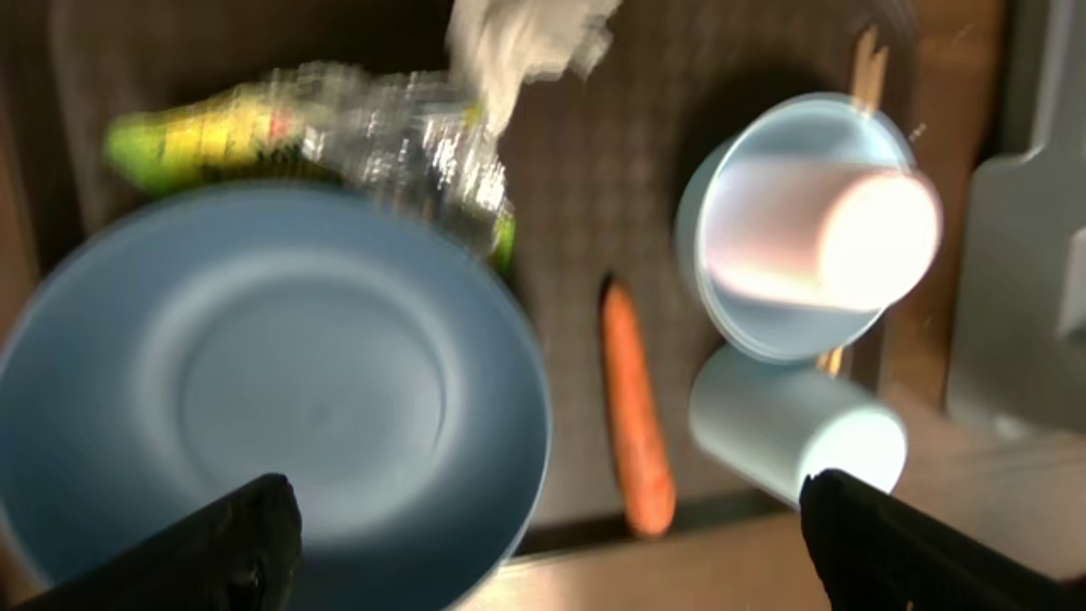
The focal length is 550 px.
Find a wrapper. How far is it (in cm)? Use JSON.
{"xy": [340, 138], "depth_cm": 20.7}
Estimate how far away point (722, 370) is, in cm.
29.9
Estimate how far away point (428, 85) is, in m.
0.226
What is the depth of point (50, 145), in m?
0.216
